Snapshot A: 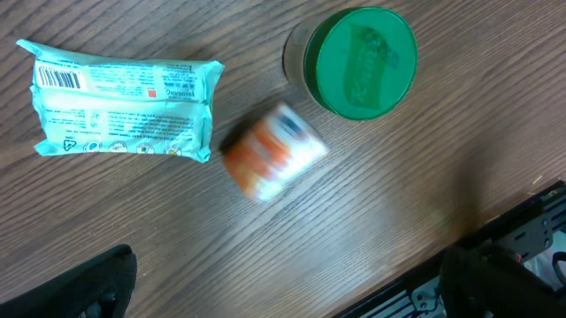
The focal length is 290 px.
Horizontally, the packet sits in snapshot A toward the left.
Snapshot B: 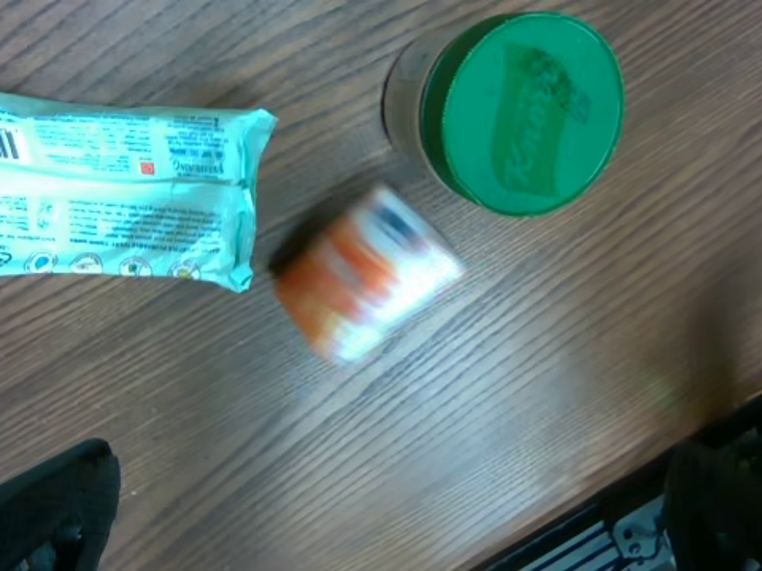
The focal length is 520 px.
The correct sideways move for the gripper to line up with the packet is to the left.
